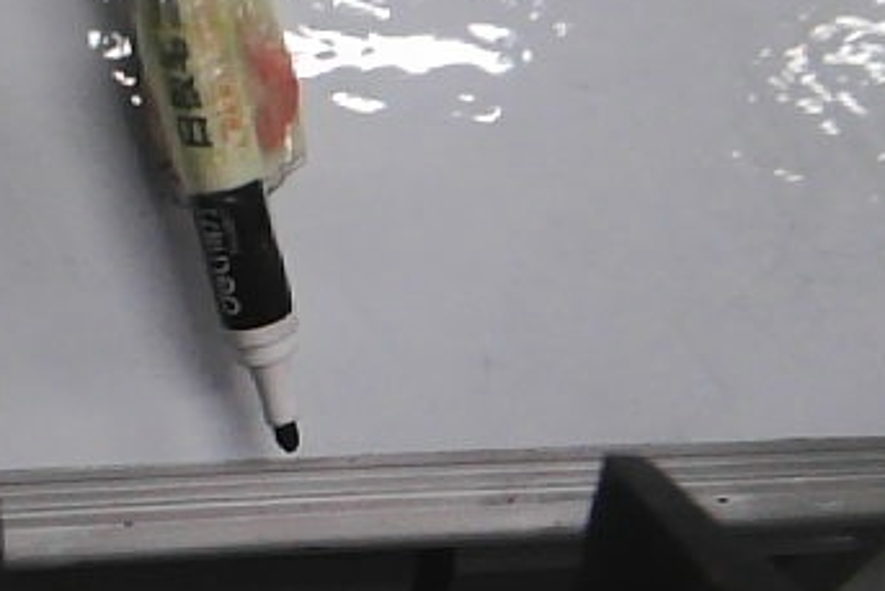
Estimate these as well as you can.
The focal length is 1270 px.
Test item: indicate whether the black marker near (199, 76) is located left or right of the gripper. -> Left, that's it.
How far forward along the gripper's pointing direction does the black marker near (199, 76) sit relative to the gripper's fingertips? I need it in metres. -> Close to 0.118 m.
